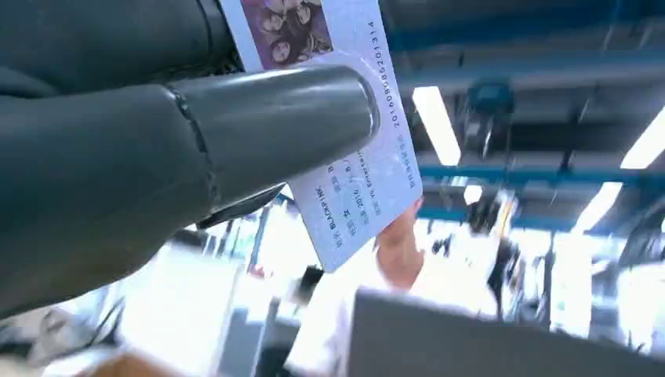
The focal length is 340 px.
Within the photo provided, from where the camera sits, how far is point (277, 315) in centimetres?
268.8

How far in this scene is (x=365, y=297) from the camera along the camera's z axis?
333mm
